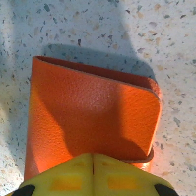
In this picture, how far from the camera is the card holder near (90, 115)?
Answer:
around 92 millimeters
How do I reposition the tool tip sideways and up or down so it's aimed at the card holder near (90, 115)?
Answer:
2 millimeters left, 22 millimeters up
